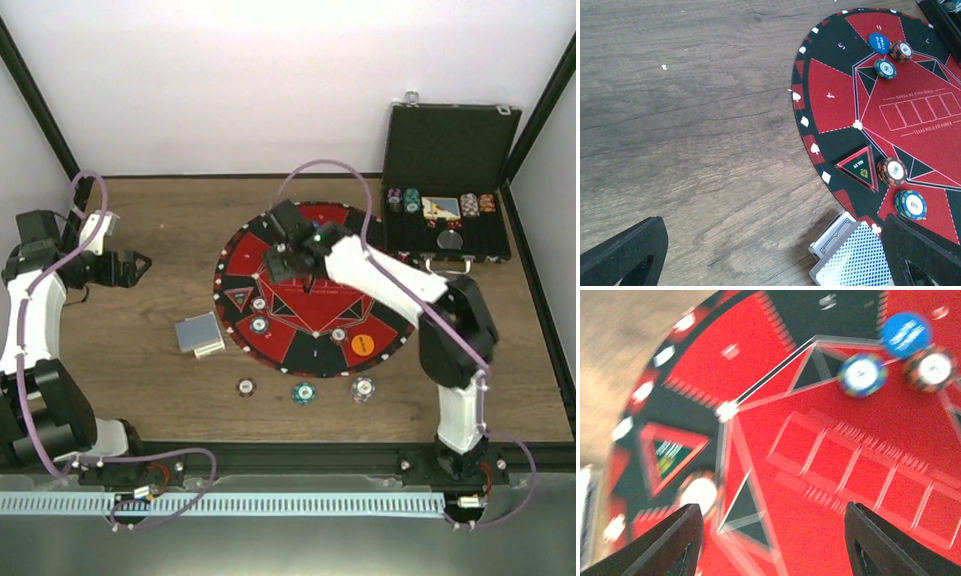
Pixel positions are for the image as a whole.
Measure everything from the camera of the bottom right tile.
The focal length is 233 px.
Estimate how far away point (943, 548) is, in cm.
20.7
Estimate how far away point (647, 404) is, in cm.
23.1
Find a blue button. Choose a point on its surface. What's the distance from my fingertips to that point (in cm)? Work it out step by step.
Where the fingertips would meet: pixel (772, 516), depth ≈ 9.5 cm
Blue button: pixel (905, 332), depth ≈ 23.1 cm
Forward = object depth - fingertip depth = 23.1 - 9.5 = 13.6 cm
Right of the fingertips ≈ 13.5 cm
Down from the fingertips ≈ -13.6 cm
Straight-line distance = sqrt(forward^2 + right^2 + down^2) = sqrt(13.6^2 + 13.5^2 + (-13.6)^2) = 23.5 cm
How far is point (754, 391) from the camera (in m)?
0.230
